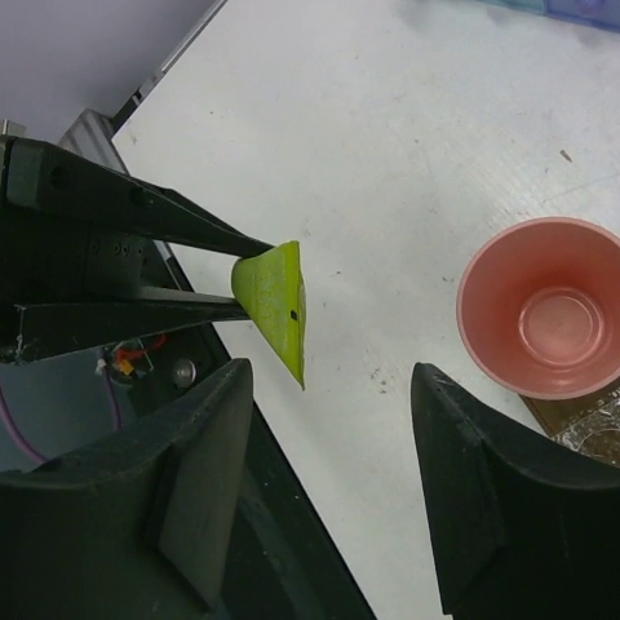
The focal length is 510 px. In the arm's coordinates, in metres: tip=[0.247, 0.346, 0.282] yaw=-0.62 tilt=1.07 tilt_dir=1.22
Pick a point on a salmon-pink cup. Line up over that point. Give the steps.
Salmon-pink cup: at (556, 293)
Spot straight below the gripper: (491, 377)
Error right in the image ≈ 0.051 m
Error up in the image ≈ 0.059 m
Image right, in the arm's axes = (cos(yaw), sin(yaw)) = (cos(-0.62), sin(-0.62)) = (0.814, -0.581)
Image up, in the arm's axes = (-sin(yaw), cos(yaw)) = (0.581, 0.814)
Move = error right × image right + error up × image up = 0.051 × (0.814, -0.581) + 0.059 × (0.581, 0.814) = (0.076, 0.018) m
New position = tip + move = (0.247, 0.346) + (0.076, 0.018) = (0.323, 0.364) m
Length of the move = √(0.076² + 0.018²) = 0.078 m
Lined up already (within 0.02 m)? 0.078 ≥ 0.02, so no
